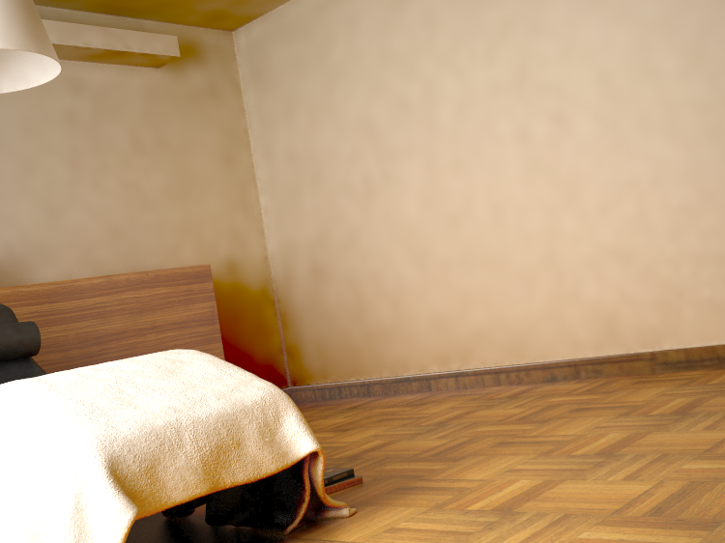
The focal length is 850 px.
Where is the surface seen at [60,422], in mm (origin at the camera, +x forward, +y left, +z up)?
(1981, 674, -333)

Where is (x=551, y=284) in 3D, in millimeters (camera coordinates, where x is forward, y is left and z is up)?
(4172, -923, -62)

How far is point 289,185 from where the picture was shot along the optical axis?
5402mm

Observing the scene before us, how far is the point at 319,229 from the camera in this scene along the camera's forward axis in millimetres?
5253

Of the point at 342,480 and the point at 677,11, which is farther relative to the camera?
the point at 677,11

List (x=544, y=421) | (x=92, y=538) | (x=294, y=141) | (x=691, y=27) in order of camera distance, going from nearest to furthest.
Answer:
(x=92, y=538)
(x=544, y=421)
(x=691, y=27)
(x=294, y=141)

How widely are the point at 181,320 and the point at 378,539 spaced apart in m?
2.68

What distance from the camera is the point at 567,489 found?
2.19 m

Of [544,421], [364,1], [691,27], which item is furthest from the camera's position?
[364,1]

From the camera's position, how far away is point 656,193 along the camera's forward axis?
3.75 meters

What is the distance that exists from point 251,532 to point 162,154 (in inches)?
126

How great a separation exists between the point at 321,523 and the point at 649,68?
8.17 ft

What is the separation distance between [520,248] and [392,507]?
217 cm

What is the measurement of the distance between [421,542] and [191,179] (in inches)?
144

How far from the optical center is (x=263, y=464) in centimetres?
214

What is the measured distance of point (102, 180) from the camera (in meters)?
4.82

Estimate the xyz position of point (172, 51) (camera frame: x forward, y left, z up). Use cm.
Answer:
(499, 113, 130)

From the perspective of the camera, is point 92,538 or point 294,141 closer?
point 92,538

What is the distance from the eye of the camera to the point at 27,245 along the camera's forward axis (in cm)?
447

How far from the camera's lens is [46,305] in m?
4.05

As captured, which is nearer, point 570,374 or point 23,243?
point 570,374

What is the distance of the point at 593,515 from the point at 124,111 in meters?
3.88

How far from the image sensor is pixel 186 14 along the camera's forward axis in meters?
5.17
